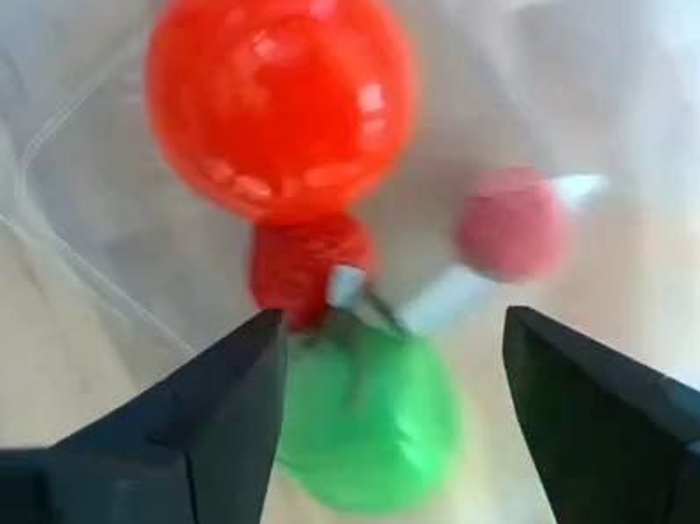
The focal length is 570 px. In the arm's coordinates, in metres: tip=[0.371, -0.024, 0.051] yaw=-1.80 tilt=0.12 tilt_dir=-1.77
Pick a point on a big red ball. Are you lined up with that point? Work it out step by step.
Big red ball: pixel (280, 85)
Going straight down, the gripper lands at: (358, 234)
Gap right in the picture ≈ -0.021 m
Gap up in the picture ≈ 0.045 m
Picture right, in the arm's axes = (cos(yaw), sin(yaw)) = (cos(-1.80), sin(-1.80)) = (-0.227, -0.974)
Picture up, in the arm's axes = (-sin(yaw), cos(yaw)) = (0.974, -0.227)
Move = gap right × picture right + gap up × picture up = -0.021 × (-0.227, -0.974) + 0.045 × (0.974, -0.227) = (0.049, 0.010) m
Goal = tip + move = (0.371, -0.024) + (0.049, 0.010) = (0.420, -0.014) m
Distance to move = √(0.049² + 0.010²) = 0.050 m
Lined up (within 0.02 m)? 0.050 ≥ 0.02, so no
